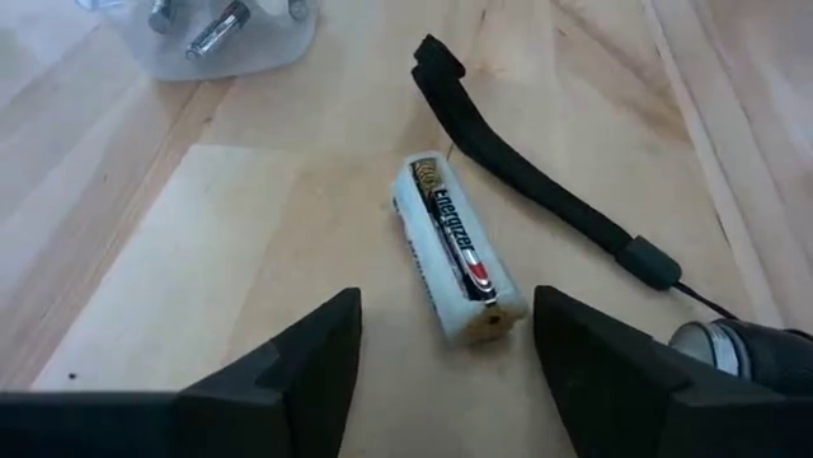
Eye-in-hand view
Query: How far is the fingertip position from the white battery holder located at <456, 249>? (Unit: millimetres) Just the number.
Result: 15
